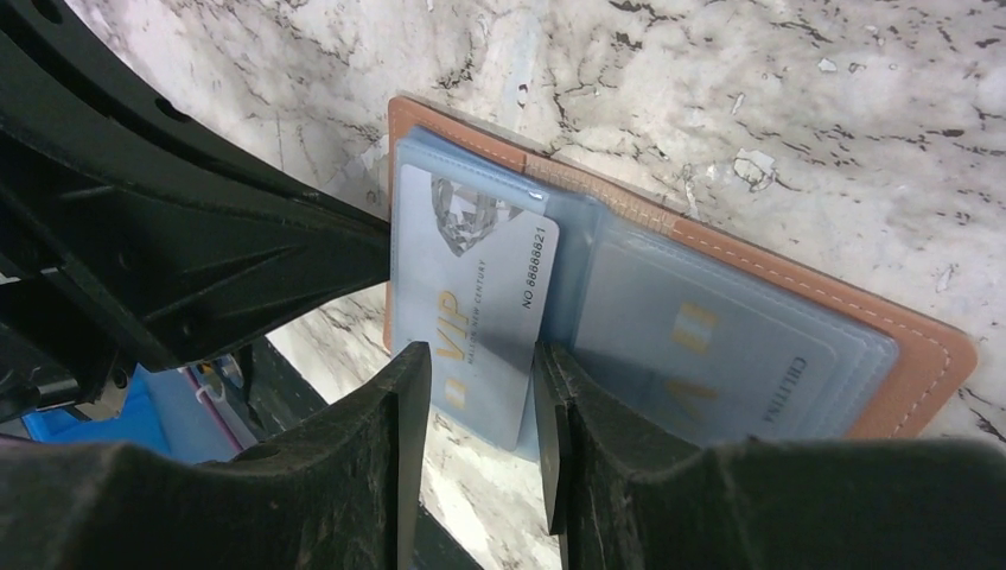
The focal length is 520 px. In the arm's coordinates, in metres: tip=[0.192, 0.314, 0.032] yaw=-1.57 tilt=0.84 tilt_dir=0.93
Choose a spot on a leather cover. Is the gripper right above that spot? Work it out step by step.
Leather cover: at (937, 356)
Where the gripper would land: (500, 342)
Offset right in the picture: about 0.097 m
Offset up in the picture: about 0.028 m (measured parallel to the ground, though from here the point appears below the landing spot)
Picture right, in the arm's axes = (cos(yaw), sin(yaw)) = (cos(-1.57), sin(-1.57)) = (0.001, -1.000)
Picture up, in the arm's axes = (-sin(yaw), cos(yaw)) = (1.000, 0.001)
Move = offset right * picture right + offset up * picture up = 0.097 * (0.001, -1.000) + 0.028 * (1.000, 0.001) = (0.028, -0.097) m
Goal = tip + move = (0.192, 0.314) + (0.028, -0.097) = (0.220, 0.217) m
Distance to move = sqrt(0.028^2 + (-0.097)^2) = 0.101 m
Lined up (within 0.02 m)? 0.101 >= 0.02, so no
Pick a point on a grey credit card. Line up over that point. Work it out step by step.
Grey credit card: at (731, 359)
Where the gripper would land: (500, 342)
Offset right in the picture: about 0.064 m
Offset up in the picture: about 0.017 m (measured parallel to the ground, though from here the point appears below the landing spot)
Picture right, in the arm's axes = (cos(yaw), sin(yaw)) = (cos(-1.57), sin(-1.57)) = (0.001, -1.000)
Picture up, in the arm's axes = (-sin(yaw), cos(yaw)) = (1.000, 0.001)
Move = offset right * picture right + offset up * picture up = 0.064 * (0.001, -1.000) + 0.017 * (1.000, 0.001) = (0.017, -0.064) m
Goal = tip + move = (0.192, 0.314) + (0.017, -0.064) = (0.209, 0.250) m
Distance to move = sqrt(0.017^2 + (-0.064)^2) = 0.066 m
Lined up before moving (within 0.02 m)? 0.066 >= 0.02, so no
